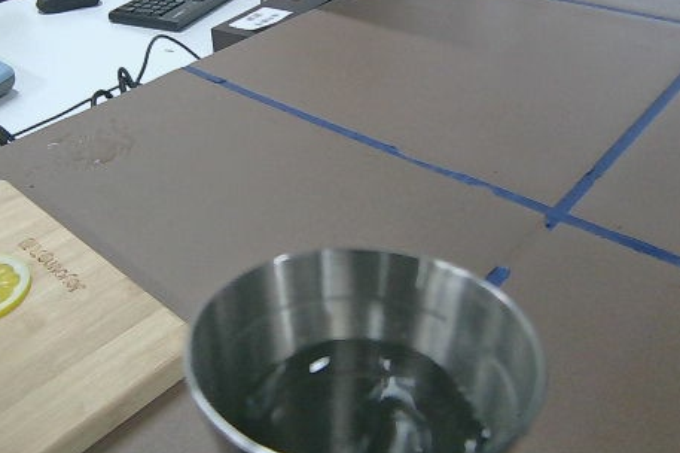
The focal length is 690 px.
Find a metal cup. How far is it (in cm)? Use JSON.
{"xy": [320, 423], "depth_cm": 16.2}
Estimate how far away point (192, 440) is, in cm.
33.3
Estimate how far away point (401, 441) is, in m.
0.16
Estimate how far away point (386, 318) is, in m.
0.17
